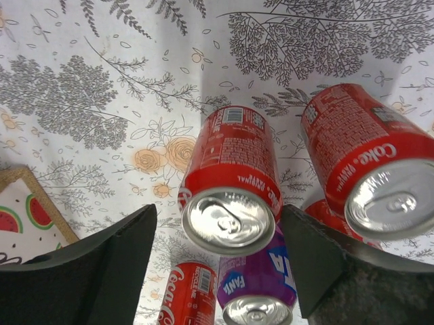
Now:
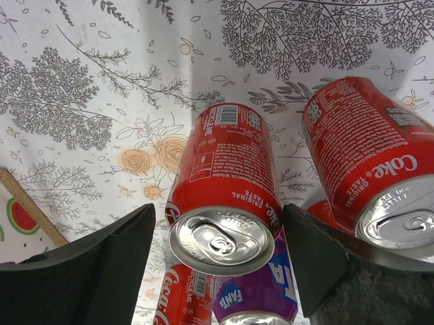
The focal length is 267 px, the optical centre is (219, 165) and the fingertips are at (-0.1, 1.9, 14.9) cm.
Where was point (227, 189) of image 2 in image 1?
[233, 173]
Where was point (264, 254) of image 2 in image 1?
[266, 235]
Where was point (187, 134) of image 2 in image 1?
[196, 135]
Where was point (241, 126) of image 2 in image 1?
[245, 124]
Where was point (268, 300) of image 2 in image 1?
[269, 286]
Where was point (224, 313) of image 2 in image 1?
[227, 298]
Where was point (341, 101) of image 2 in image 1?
[334, 103]
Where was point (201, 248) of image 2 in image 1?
[209, 229]
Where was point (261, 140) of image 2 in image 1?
[263, 137]
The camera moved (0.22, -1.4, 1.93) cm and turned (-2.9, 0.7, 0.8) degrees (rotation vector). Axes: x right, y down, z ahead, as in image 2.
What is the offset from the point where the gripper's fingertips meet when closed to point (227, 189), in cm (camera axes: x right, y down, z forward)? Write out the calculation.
Match in image 1: (233, 173)
Lens distortion: small
Corrected for the turn = (233, 173) rotated by (2.9, -0.7, -0.8) degrees = (230, 159)
Shift in y = 159 - 189 = -30 px
Pixels from centre = 159 - 165 = -6 px
Depth = (focal length · move down - pixels from centre · move ahead) / shift = (267 · (-1.4) - (-6) · 1.93) / (-30) = (-373.8 - (-11.58)) / (-30) = -362.22 / (-30) = 12.1 cm
Right of the camera = (x - centre x) · depth / focal length = (227 - 219) · 12.1 / 267 = 0.4 cm
Down from the camera = (y - centre y) · depth / focal length = (189 - 165) · 12.1 / 267 = 1.1 cm
Offset = (right, down, depth) - fingertips = (0.4, 1.1, 12.1) - (-0.1, 1.9, 14.9) = (0.5, -0.8, -2.8) cm
Between the fingers? no
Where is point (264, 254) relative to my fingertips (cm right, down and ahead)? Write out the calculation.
Match in image 1: (266, 235)
Lens distortion: small
Corrected for the turn = (266, 235) rotated by (2.9, -0.7, -0.8) degrees = (263, 220)
Shift in y = 220 - 254 = -34 px
Pixels from centre = 220 - 165 = 55 px
Depth = (focal length · move down - pixels from centre · move ahead) / shift = (267 · (-1.4) - 55 · 1.93) / (-34) = (-373.8 - 106.15) / (-34) = -479.95 / (-34) = 14.1 cm
Right of the camera = (x - centre x) · depth / focal length = (264 - 219) · 14.1 / 267 = 2.4 cm
Down from the camera = (y - centre y) · depth / focal length = (254 - 165) · 14.1 / 267 = 4.7 cm
Offset = (right, down, depth) - fingertips = (2.4, 4.7, 14.1) - (-0.1, 1.9, 14.9) = (2.5, 2.8, -0.8) cm
Between the fingers? maybe
